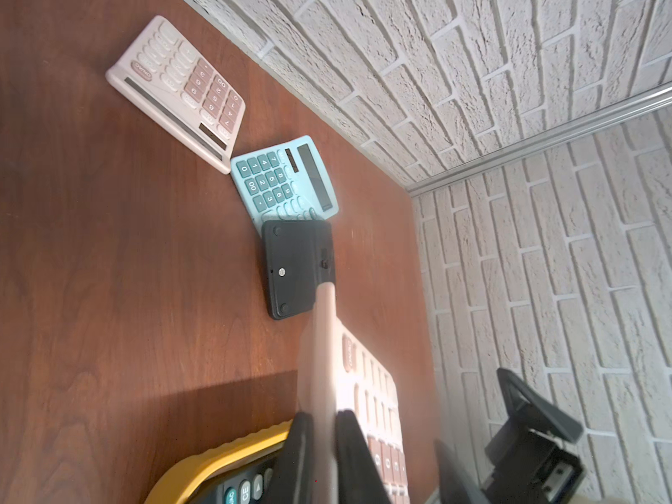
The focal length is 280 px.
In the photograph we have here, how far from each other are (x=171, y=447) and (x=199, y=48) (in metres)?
0.410

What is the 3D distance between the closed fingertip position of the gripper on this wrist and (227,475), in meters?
0.186

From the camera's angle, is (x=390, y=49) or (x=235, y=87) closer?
(x=235, y=87)

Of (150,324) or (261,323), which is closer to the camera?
(150,324)

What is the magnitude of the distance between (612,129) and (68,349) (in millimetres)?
977

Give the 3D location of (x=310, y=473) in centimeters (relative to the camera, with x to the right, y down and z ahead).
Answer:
(-0.6, 4.8, 6.4)

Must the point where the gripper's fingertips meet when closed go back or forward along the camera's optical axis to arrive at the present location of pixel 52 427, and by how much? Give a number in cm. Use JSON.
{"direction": "forward", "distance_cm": 9.0}

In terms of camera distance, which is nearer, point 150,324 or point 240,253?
point 150,324

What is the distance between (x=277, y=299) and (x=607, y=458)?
0.717 meters

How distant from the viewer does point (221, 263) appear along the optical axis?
0.312 m

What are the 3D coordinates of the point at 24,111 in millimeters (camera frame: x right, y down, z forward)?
(-233, -98, 205)

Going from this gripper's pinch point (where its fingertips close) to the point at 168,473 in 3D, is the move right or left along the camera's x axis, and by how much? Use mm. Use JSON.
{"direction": "left", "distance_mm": 130}

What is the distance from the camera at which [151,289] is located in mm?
251

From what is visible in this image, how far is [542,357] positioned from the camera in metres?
0.648

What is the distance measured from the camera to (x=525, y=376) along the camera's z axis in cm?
65.9

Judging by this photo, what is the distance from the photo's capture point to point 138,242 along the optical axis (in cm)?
25.0

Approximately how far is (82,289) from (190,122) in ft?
0.581

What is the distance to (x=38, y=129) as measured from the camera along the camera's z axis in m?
0.209

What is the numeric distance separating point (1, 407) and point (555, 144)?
3.178ft

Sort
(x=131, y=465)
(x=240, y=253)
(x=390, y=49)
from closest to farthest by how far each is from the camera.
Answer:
1. (x=131, y=465)
2. (x=240, y=253)
3. (x=390, y=49)

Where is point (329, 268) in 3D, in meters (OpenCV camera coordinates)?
(-0.011, 0.024, 0.416)

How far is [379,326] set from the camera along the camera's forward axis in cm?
56.8

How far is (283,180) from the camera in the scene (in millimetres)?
388

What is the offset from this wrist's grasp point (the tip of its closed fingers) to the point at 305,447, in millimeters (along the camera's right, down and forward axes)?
(-4, -8, -25)

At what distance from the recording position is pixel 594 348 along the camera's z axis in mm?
601

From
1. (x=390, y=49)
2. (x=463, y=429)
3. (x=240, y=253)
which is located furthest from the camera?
(x=463, y=429)

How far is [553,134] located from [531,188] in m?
0.122
